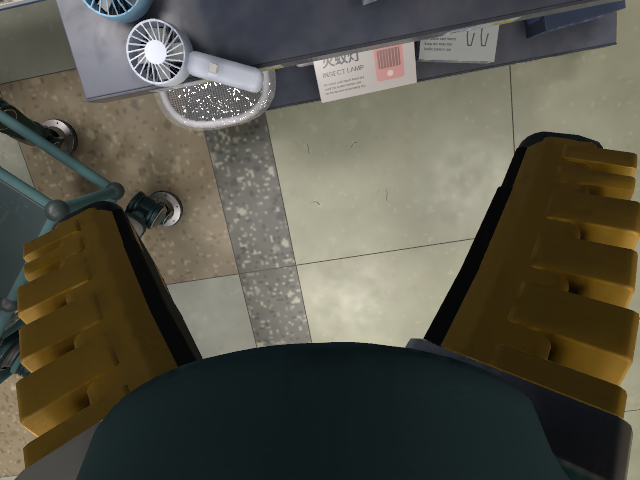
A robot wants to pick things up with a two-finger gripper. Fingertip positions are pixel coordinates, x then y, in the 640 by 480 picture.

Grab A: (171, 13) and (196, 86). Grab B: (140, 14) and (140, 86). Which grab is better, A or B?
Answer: A

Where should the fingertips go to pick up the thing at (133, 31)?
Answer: [[182, 18], [187, 92]]

